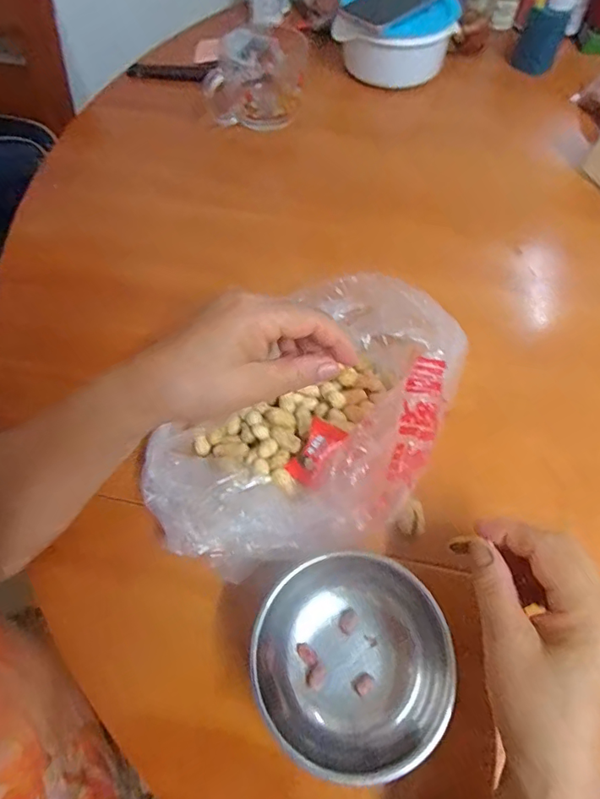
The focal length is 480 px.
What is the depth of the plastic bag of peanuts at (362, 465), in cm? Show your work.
Edge pixels: (175, 554), (435, 300)
Physical size ~ 27.1 cm
Apparent size = sqrt((435 - 175)**2 + (554 - 300)**2) = 363 px
Depth = focal length * physical size / apparent size = 480 * 27.1 / 363 = 35.8 cm
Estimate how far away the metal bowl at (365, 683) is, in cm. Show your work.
Edge pixels: (353, 551), (353, 786)
Physical size ~ 14.4 cm
Apparent size = 786 - 551 = 235 px
Depth = focal length * physical size / apparent size = 480 * 14.4 / 235 = 29.4 cm
